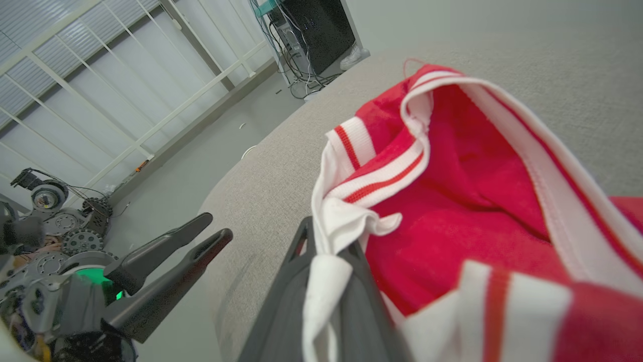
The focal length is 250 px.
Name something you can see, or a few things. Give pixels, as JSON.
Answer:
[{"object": "white cloth", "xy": [326, 237]}]

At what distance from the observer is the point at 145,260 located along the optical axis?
6.56 inches

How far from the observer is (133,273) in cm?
16.1

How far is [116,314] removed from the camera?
0.123 meters
